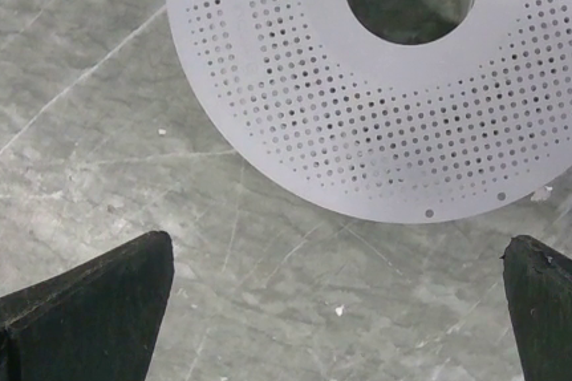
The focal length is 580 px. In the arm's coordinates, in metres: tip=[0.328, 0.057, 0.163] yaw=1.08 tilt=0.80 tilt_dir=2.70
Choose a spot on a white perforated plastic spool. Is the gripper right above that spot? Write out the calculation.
White perforated plastic spool: at (405, 132)
Where the gripper would land: (359, 206)
Error right in the picture ≈ 0.019 m
Error up in the picture ≈ 0.030 m
Picture right, in the arm's axes = (cos(yaw), sin(yaw)) = (cos(1.08), sin(1.08)) = (0.471, 0.882)
Picture up, in the arm's axes = (-sin(yaw), cos(yaw)) = (-0.882, 0.471)
Move = error right × picture right + error up × picture up = 0.019 × (0.471, 0.882) + 0.030 × (-0.882, 0.471) = (-0.018, 0.031) m
Target = tip + move = (0.328, 0.057) + (-0.018, 0.031) = (0.310, 0.088) m
Distance to move = √((-0.018)² + 0.031²) = 0.036 m
Lined up (within 0.02 m)? 0.036 ≥ 0.02, so no
